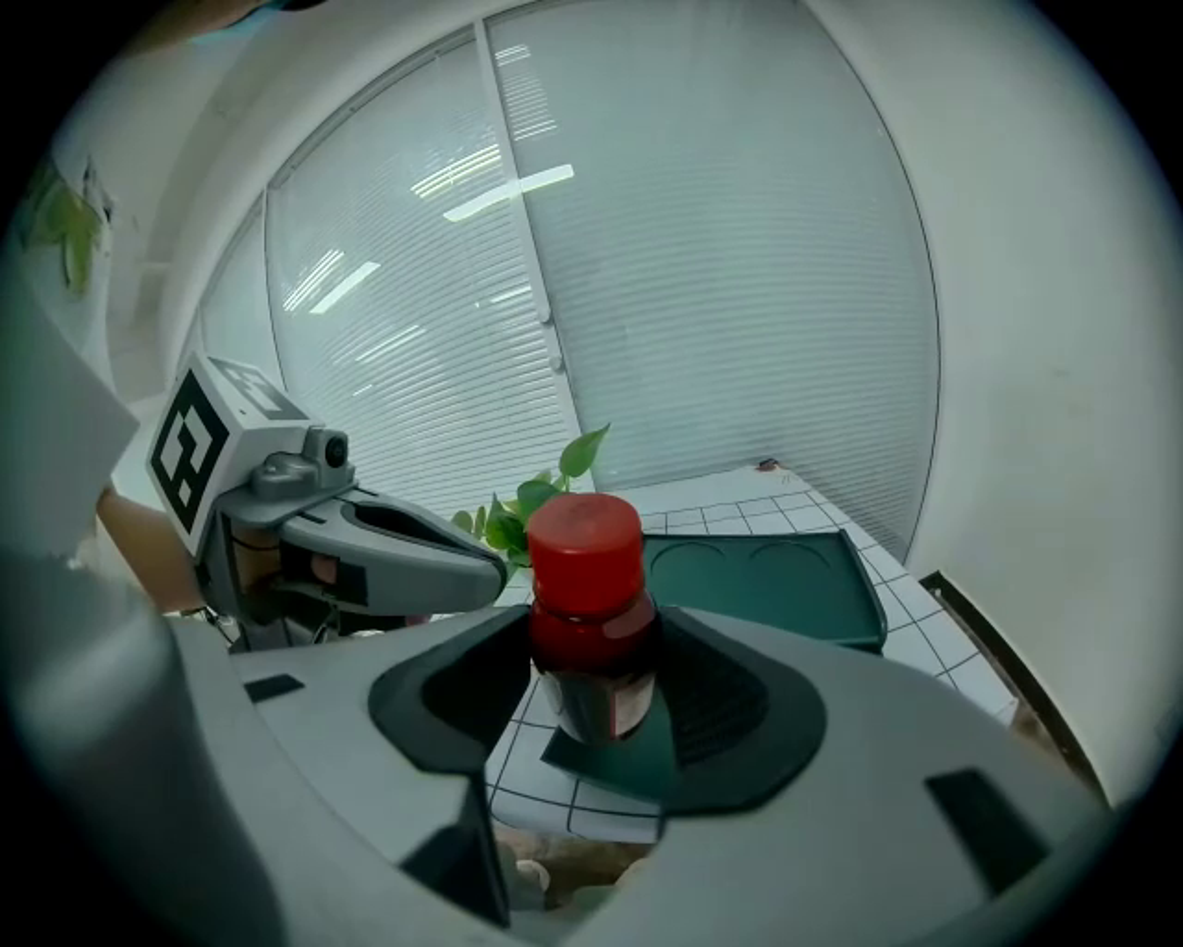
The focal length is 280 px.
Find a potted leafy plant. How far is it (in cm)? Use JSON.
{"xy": [500, 524], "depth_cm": 34.2}
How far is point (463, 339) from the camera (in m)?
0.627
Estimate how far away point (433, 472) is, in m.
0.771
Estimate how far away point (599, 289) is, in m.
0.560
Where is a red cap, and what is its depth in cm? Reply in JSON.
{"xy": [585, 537], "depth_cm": 8.0}
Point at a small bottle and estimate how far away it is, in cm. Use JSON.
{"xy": [594, 639], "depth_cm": 8.4}
